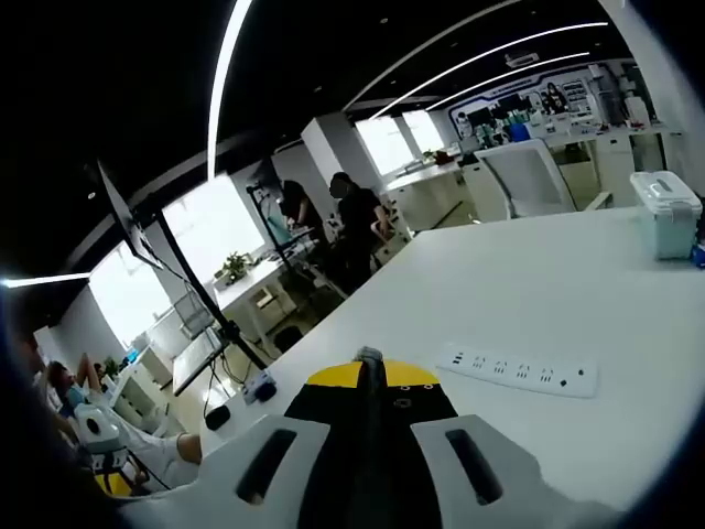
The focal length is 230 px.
Q1. Which sits further from the lens, the white table seen at (529, 287) or the white power strip seen at (518, 371)?
A1. the white table

Q2. Compare the depth of the spot at (539, 389) and the white chair seen at (527, 176). Which is farther?
A2. the white chair seen at (527, 176)

Q3. At what distance from the camera does the spot at (556, 324) appear? Report lengths in m. Round it.
A3. 0.3 m

